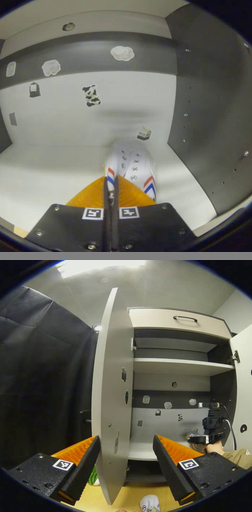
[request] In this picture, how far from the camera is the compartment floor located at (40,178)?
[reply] The depth at the compartment floor located at (40,178) is 16 cm.
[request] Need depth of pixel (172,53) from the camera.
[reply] The depth at pixel (172,53) is 21 cm.
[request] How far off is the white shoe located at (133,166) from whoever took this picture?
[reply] The z-distance from the camera to the white shoe located at (133,166) is 16 cm.
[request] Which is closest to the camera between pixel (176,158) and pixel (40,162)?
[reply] Depth-wise, of pixel (176,158) and pixel (40,162), the nearer is pixel (40,162).
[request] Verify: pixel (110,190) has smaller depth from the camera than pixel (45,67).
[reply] yes
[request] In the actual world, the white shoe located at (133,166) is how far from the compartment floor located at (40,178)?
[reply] In the real scene, the white shoe located at (133,166) and the compartment floor located at (40,178) are separated by 18 cm, point to point.
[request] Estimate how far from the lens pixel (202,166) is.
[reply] In this image, the depth of pixel (202,166) is roughly 17 cm.
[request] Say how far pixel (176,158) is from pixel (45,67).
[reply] The distance of pixel (176,158) from pixel (45,67) is about 38 cm.
